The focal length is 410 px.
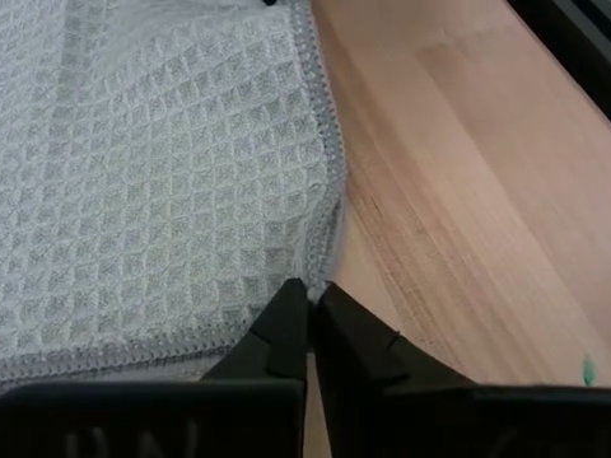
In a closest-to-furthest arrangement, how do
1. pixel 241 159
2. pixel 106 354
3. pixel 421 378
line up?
1. pixel 421 378
2. pixel 106 354
3. pixel 241 159

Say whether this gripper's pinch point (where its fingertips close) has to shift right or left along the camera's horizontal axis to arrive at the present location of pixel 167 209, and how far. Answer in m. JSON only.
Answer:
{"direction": "left", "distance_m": 0.044}

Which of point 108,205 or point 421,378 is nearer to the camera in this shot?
point 421,378

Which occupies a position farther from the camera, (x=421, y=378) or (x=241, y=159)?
(x=241, y=159)

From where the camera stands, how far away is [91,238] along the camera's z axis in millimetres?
117

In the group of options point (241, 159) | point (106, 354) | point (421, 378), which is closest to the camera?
point (421, 378)

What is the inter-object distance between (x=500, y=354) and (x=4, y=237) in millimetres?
143

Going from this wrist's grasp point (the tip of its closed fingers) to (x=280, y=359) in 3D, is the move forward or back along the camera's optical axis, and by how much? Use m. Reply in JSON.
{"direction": "back", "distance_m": 0.046}

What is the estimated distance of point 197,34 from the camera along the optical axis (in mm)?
139

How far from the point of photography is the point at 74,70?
143 millimetres

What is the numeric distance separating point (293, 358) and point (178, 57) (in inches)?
4.51

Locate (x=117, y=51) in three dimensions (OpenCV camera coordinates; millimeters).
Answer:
(-68, -64, 144)

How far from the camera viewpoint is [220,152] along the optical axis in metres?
0.128

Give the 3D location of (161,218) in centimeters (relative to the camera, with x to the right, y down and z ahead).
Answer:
(-4.3, -0.3, 12.0)

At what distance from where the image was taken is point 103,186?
124mm

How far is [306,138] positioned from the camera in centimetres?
12.8

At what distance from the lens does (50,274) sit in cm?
11.2

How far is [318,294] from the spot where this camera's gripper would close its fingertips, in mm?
13

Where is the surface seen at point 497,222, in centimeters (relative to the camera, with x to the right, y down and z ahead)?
(5.4, -0.2, 12.0)

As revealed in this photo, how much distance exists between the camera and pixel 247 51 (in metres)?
0.136

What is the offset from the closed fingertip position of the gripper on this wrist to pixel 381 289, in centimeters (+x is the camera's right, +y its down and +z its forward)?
(1.8, -0.4, 0.2)

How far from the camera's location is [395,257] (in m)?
0.116

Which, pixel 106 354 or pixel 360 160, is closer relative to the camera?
pixel 106 354

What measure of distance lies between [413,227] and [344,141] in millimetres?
35

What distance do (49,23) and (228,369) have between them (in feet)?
0.527

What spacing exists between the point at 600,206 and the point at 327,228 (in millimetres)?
77
